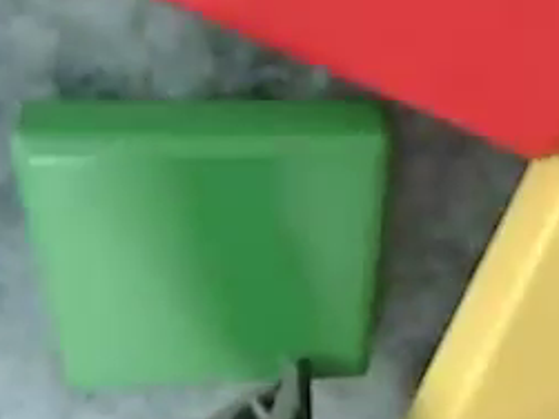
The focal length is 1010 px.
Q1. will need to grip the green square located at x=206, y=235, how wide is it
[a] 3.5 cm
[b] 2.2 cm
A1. a

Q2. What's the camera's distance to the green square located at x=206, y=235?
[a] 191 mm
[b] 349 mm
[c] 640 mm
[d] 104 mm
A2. d

